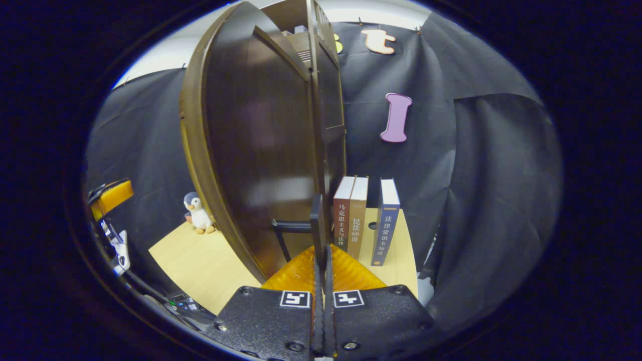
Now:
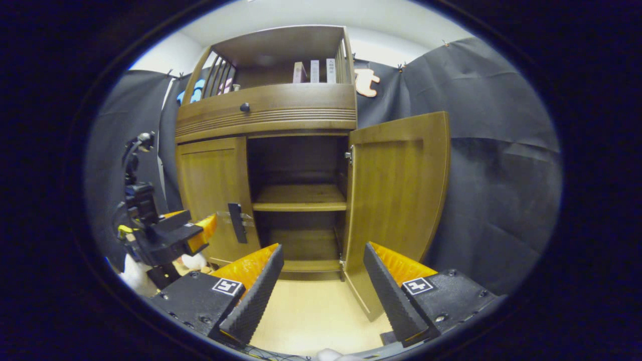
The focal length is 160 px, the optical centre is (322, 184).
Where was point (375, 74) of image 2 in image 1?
[389, 34]
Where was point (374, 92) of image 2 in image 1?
[391, 50]
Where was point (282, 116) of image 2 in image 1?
hidden
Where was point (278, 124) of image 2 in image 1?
hidden
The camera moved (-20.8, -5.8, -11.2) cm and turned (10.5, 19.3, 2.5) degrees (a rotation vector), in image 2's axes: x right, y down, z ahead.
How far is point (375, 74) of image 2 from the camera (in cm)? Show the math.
Same point in image 1: (389, 34)
Lens distortion: too large to triangulate
Depth ≈ 84.5 cm
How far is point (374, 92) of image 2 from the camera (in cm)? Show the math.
Same point in image 1: (391, 50)
Lens distortion: too large to triangulate
Depth ≈ 87.3 cm
